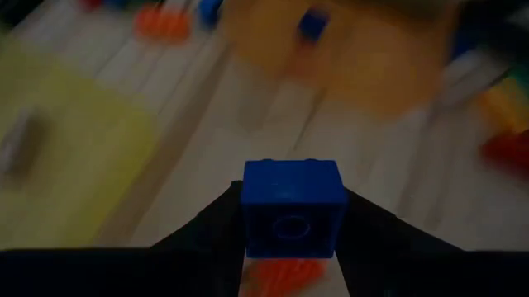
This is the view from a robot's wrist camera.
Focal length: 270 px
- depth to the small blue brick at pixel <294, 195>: 3 inches
